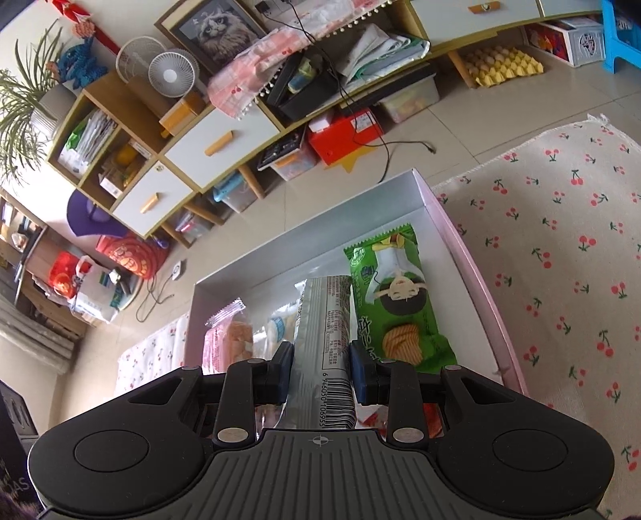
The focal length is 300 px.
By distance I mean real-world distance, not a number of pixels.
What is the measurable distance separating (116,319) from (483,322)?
1864 mm

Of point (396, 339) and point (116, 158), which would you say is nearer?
point (396, 339)

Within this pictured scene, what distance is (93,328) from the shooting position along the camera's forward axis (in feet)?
5.587

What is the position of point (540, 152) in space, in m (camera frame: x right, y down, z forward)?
(0.204, -0.115, 0.206)

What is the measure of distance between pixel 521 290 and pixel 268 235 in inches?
33.73

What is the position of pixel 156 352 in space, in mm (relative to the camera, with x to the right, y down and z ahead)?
(-239, 110, 375)

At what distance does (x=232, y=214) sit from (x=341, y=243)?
0.999 metres

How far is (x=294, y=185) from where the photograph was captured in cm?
102.3

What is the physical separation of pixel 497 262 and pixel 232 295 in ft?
0.849

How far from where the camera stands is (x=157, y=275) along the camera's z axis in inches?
52.32

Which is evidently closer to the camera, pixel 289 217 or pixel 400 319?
pixel 400 319

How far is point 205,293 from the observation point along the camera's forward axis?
0.995ft

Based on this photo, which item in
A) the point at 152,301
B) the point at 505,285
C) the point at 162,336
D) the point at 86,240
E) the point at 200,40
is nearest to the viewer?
the point at 505,285

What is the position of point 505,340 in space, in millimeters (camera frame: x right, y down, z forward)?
(93, 33, 128)

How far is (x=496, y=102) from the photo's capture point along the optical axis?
0.702 meters

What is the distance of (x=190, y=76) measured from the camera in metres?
0.750

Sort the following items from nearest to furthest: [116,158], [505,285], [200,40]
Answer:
[505,285]
[200,40]
[116,158]

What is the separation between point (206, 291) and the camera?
0.996 feet

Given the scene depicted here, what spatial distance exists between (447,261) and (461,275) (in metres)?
0.018

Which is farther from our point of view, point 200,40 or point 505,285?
point 200,40

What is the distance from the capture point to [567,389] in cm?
12.4

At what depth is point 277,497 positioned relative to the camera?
0.040 metres

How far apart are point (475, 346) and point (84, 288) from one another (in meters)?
1.810
